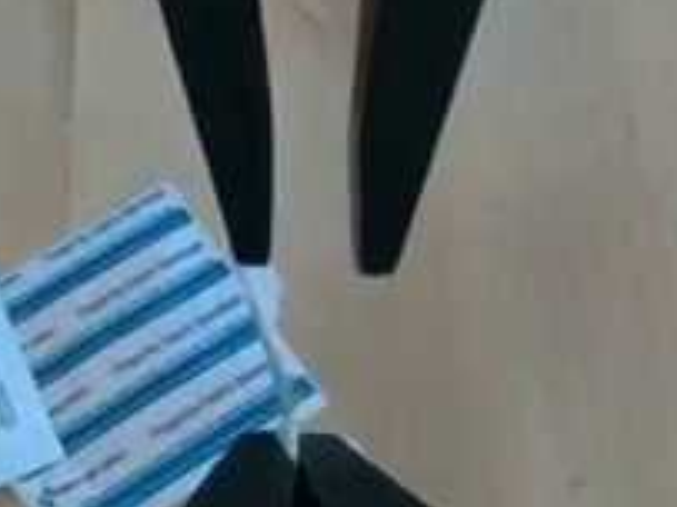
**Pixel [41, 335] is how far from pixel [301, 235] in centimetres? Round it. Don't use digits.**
Six centimetres

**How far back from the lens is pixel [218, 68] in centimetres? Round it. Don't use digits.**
Eleven centimetres

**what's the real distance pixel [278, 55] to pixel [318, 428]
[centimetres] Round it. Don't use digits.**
Nine centimetres

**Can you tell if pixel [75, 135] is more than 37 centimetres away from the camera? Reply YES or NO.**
NO

